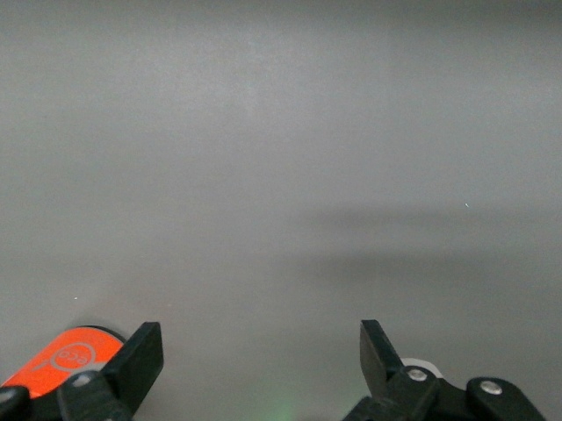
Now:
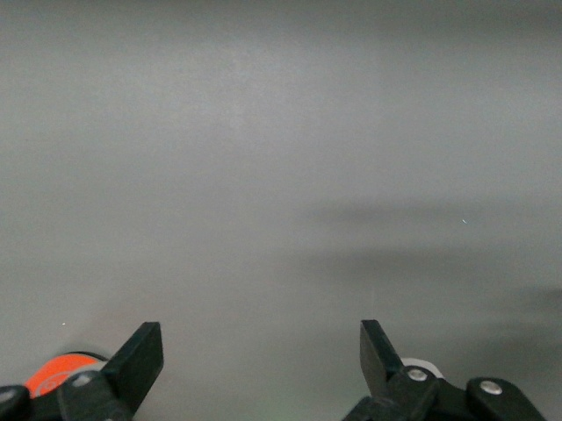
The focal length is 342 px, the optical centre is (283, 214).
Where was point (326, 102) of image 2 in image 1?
[337, 85]
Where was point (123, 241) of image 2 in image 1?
[136, 218]
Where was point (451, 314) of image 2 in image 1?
[452, 294]
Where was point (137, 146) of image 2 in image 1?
[152, 126]
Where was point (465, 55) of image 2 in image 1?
[473, 43]
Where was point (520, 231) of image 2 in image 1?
[520, 214]
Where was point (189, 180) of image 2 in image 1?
[202, 159]
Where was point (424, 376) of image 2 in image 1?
on the gripper
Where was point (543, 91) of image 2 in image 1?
[546, 79]
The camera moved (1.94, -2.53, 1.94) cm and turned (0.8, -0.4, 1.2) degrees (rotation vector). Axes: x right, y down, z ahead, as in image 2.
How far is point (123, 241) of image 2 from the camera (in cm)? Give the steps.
Match in image 1: (136, 218)
Lens distortion: small
Without the rotation = (136, 218) rotated by (-0.8, 0.4, -1.2) degrees = (139, 226)
Shift in x = 139 - 123 = 16 px
Pixels from centre = 139 - 283 = -144 px
Depth = (focal length * move right - pixels from centre * move ahead) / shift = (342 * 1.94 - (-144) * 1.94) / 16 = (663.48 - (-279.36)) / 16 = 942.84 / 16 = 58.9 cm
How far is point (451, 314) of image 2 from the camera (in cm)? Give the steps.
Match in image 1: (452, 294)
Lens distortion: small
Without the rotation = (452, 294) rotated by (-0.8, 0.4, -1.2) degrees = (457, 296)
Shift in y = 296 - 314 = -18 px
Pixels from centre = 296 - 214 = 82 px
Depth = (focal length * move down - pixels from centre * move ahead) / shift = (342 * (-2.53) - 82 * 1.94) / (-18) = (-865.26 - 159.08) / (-18) = -1024.34 / (-18) = 56.9 cm
